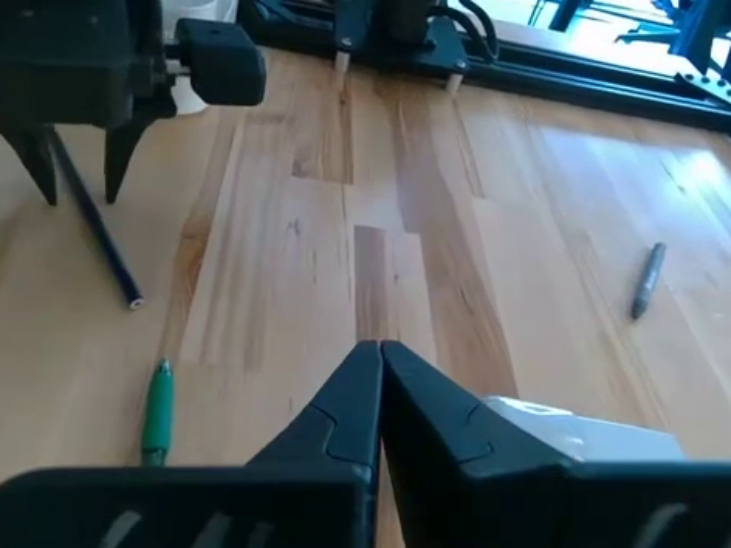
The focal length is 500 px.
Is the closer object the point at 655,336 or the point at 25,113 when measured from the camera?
the point at 25,113

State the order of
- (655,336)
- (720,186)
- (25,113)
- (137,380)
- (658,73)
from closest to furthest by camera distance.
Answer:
(25,113) → (137,380) → (655,336) → (720,186) → (658,73)

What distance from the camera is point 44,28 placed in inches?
6.34

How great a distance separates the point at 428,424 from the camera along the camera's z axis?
69 millimetres

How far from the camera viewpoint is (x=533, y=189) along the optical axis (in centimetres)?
40.0

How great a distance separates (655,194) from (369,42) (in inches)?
11.04

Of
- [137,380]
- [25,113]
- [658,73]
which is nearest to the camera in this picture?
[25,113]

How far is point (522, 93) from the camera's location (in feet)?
1.66

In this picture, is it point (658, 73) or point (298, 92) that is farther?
point (658, 73)

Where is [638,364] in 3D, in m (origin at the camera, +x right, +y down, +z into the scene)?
(0.161, 0.053, 0.305)

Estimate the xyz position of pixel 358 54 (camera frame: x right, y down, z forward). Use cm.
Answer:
(-0.7, -19.6, 45.0)

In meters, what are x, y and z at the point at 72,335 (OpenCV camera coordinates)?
(-0.140, 0.029, 0.231)

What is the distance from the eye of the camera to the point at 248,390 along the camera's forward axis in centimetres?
23.5

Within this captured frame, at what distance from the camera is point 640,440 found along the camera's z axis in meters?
0.22

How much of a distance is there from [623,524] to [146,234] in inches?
11.29

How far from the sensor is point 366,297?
28.9 centimetres

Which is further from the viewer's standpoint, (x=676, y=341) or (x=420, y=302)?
(x=676, y=341)

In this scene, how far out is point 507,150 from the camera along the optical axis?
43.0 cm

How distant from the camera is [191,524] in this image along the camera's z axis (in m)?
0.04

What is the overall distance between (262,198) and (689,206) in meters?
0.36

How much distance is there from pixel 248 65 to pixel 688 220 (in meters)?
0.37

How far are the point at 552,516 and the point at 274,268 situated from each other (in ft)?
0.85

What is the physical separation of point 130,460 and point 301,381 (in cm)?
8.2
